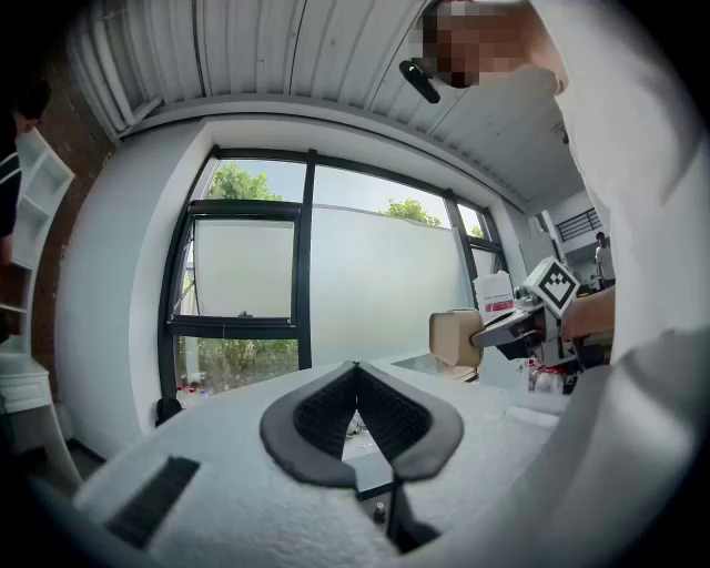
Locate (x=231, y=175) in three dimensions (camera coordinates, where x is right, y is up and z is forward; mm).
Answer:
(-1086, 936, 1139)

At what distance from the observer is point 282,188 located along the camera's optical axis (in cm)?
125.8

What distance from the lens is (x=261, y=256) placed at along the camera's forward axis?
111.6 cm

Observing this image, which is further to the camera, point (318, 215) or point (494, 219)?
point (494, 219)

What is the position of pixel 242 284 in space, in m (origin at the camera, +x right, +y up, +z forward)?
(-0.810, -0.024, 1.085)

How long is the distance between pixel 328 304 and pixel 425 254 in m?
1.018

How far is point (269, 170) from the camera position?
1.247m

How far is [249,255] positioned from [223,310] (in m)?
0.459

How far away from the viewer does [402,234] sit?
4.817 feet

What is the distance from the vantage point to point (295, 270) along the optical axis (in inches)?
39.80

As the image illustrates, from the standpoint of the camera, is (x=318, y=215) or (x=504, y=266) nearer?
(x=318, y=215)

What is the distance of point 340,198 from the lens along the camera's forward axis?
4.499ft

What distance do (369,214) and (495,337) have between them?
1375 millimetres

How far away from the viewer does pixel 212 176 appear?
3.486 ft

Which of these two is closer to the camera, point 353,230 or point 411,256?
point 353,230

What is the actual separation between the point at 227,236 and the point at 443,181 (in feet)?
7.440

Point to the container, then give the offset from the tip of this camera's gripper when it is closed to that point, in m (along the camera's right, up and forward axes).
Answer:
(454,338), offset (0.166, -0.047, 0.147)

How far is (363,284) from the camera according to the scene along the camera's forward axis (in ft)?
4.055
